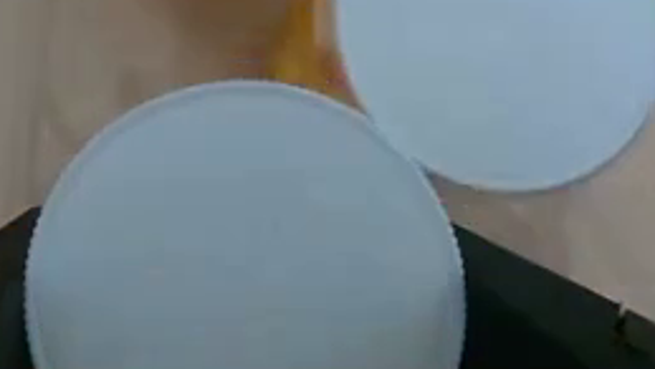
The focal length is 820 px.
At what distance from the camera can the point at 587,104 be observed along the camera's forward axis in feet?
0.377

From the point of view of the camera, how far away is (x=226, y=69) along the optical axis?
0.175 metres

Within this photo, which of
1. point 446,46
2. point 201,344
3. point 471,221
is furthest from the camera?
point 471,221

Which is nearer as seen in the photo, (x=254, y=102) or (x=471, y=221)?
(x=254, y=102)

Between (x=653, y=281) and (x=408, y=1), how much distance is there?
0.372 feet

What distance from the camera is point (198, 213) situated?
0.082 m

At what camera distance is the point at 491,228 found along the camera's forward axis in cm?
18.8

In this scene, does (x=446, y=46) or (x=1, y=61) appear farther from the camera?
(x=1, y=61)

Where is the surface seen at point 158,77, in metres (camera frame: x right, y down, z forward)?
(-0.036, -0.023, 0.172)

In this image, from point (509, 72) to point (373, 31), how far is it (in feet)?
0.060

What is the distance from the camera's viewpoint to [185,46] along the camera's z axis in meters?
0.173

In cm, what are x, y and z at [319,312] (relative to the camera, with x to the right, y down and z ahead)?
(-0.1, 1.2, 8.4)

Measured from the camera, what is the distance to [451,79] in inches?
4.39

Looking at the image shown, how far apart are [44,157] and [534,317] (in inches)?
4.53

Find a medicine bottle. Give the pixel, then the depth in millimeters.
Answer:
(241, 302), 82 millimeters

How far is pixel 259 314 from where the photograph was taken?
8.2 cm

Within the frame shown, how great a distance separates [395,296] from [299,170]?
1.6 cm

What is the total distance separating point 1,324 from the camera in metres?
0.073
